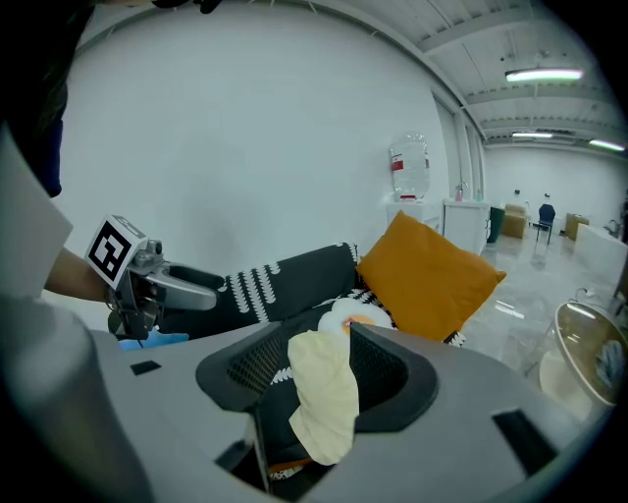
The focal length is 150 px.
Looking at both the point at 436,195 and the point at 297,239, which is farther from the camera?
the point at 436,195

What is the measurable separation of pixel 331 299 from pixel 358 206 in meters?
0.582

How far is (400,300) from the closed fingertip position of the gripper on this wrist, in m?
0.531

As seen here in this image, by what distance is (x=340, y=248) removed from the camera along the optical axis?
84.8 centimetres

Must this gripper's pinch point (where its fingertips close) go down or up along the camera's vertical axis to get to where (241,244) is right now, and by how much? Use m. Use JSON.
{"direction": "up", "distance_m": 0.079}

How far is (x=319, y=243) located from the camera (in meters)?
0.833

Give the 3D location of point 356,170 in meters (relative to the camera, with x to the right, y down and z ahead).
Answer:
(0.256, -0.485, 0.830)

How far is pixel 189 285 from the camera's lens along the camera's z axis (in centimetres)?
14.6

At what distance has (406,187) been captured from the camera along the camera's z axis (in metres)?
0.865

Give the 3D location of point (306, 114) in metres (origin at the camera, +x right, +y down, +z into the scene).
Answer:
(-0.044, -0.718, 0.627)

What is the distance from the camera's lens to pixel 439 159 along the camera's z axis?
1.236 meters

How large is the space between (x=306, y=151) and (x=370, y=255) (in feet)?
2.052

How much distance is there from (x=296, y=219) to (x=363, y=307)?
527 millimetres

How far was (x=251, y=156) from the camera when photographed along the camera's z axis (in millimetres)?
586

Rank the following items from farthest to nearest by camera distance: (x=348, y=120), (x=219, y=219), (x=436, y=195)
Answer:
(x=436, y=195), (x=348, y=120), (x=219, y=219)

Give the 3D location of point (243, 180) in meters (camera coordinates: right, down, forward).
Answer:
(-0.322, -0.314, 0.599)

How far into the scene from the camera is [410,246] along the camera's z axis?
1.743 feet

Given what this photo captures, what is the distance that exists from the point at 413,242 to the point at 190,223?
0.946 metres

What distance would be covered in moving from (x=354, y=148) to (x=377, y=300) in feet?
2.877

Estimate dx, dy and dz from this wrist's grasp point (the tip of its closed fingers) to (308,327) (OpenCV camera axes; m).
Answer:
(-0.022, 0.297, 0.515)

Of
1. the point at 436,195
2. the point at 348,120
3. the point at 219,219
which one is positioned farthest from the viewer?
the point at 436,195

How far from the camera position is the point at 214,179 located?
1.785 ft

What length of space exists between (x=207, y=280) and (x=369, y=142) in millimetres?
1107

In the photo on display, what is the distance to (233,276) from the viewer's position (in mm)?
649

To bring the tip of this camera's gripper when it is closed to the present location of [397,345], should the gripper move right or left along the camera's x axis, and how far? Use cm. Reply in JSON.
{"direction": "right", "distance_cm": 4.9}

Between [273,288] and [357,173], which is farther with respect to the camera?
[357,173]
